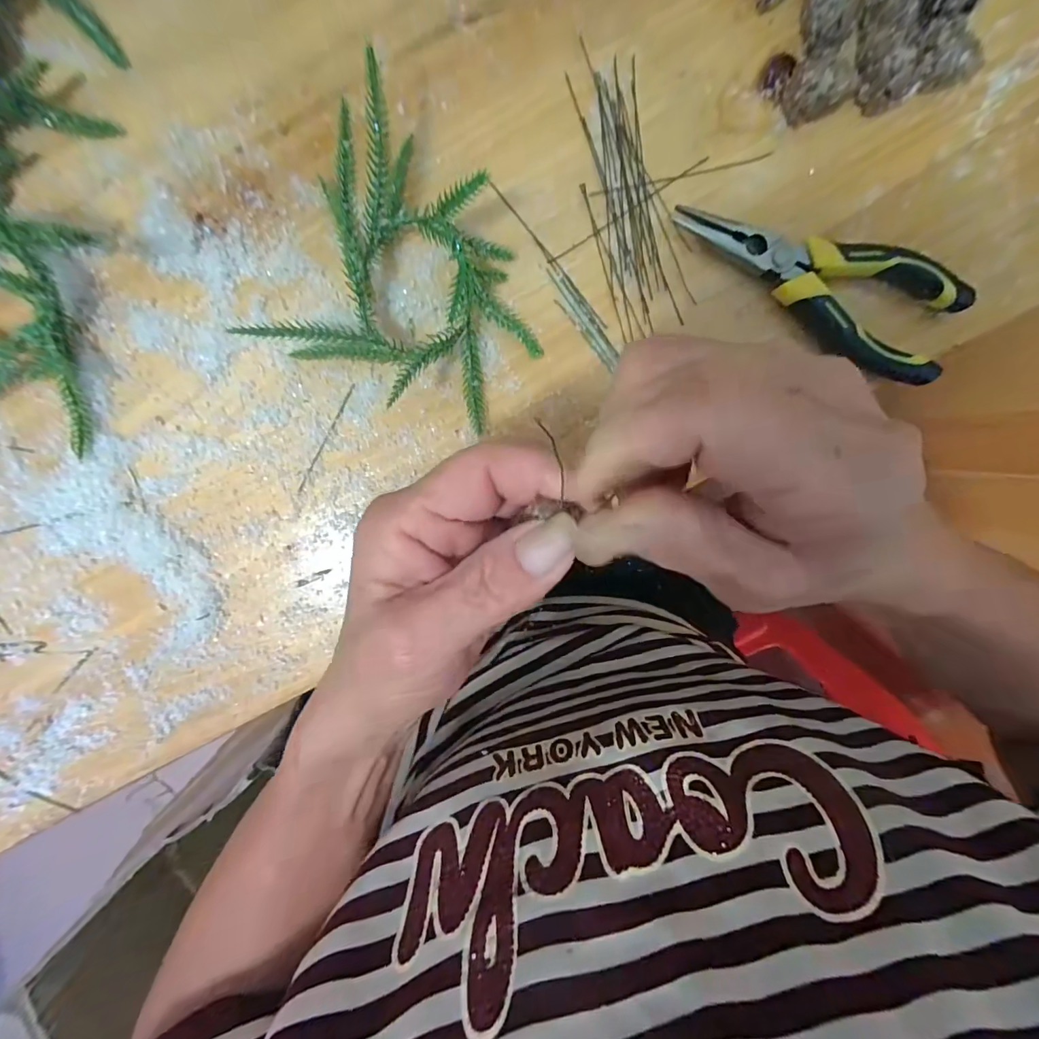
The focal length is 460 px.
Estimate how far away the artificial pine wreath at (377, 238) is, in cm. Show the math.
Edges: (373, 46), (235, 334)
Real size across the view ~ 15.8 cm
Size in the image = sqrt((373 - 235)**2 + (334 - 46)**2) = 319 px
Distance from the camera = focal length * real size / size in the image = 460 * 15.8 / 319 = 22.8 cm
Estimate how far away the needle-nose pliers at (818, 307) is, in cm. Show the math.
Edges: (672, 214), (975, 298)
Real size across the view ~ 16.7 cm
Size in the image = sqrt((975 - 672)**2 + (298 - 214)**2) = 314 px
Distance from the camera = focal length * real size / size in the image = 460 * 16.7 / 314 = 24.5 cm
